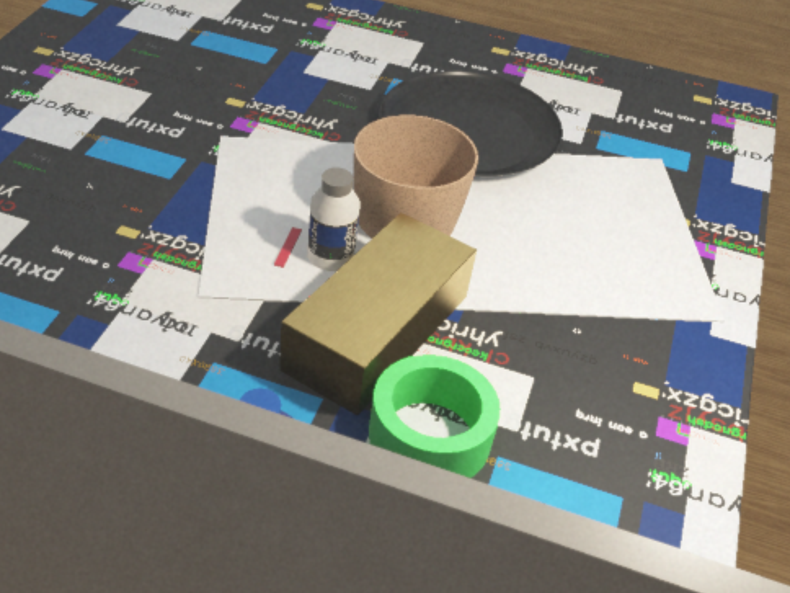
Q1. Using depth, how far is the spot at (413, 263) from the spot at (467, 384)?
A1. Approximately 13 cm.

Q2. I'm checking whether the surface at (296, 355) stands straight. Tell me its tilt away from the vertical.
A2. Approximately 0°.

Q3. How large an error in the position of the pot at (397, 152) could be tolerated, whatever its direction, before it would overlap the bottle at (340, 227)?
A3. Approximately 2 cm.

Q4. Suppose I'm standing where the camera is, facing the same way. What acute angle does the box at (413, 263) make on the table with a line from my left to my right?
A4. Approximately 57°.

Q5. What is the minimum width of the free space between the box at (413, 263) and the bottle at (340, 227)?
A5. Approximately 3 cm.

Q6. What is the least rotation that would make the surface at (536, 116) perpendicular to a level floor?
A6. Approximately 65°.

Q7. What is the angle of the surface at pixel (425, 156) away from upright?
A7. Approximately 7°.

